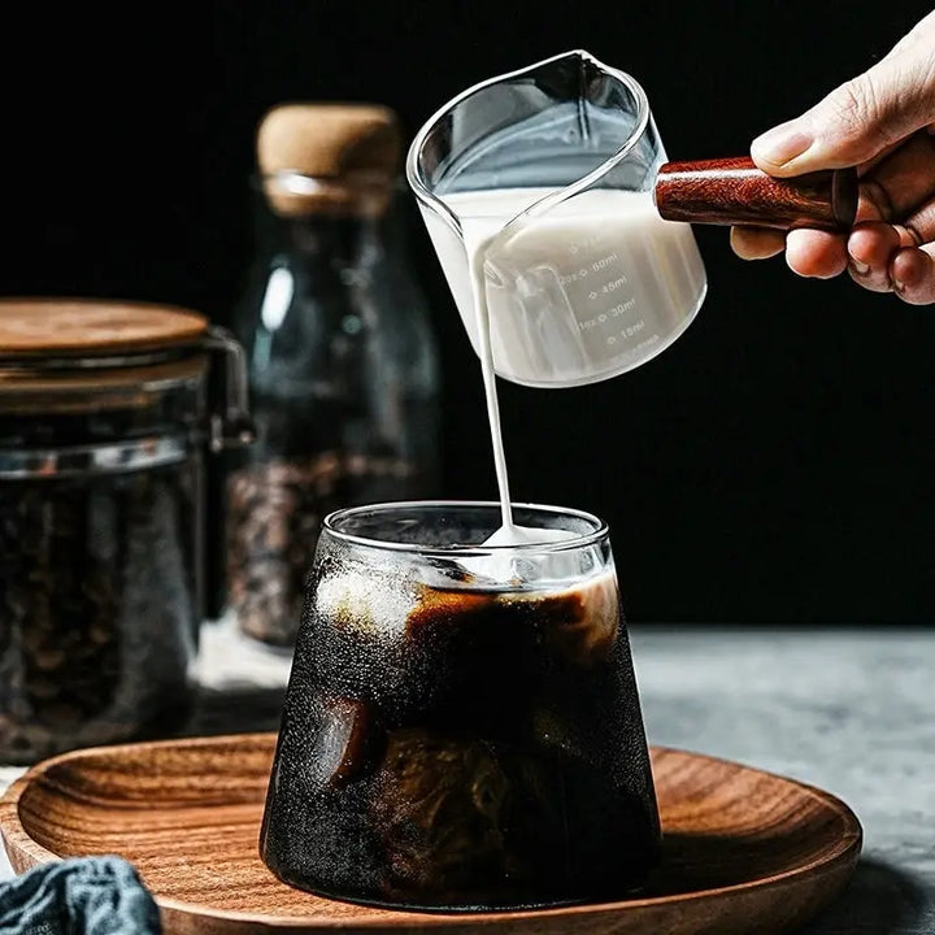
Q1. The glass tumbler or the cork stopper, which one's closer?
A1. The glass tumbler is closer.

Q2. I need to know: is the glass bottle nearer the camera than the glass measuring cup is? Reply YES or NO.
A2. NO

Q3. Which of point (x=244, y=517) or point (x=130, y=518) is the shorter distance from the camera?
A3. Point (x=130, y=518) is closer.

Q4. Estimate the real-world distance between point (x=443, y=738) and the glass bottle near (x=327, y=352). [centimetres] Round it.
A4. About 30 cm apart.

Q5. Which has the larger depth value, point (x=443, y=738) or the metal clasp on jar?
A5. The metal clasp on jar is deeper.

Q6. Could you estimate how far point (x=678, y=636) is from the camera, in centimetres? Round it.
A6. The depth is 101 cm.

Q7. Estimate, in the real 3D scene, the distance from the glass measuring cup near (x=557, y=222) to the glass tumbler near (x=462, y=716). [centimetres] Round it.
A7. Best guess: 13 cm.

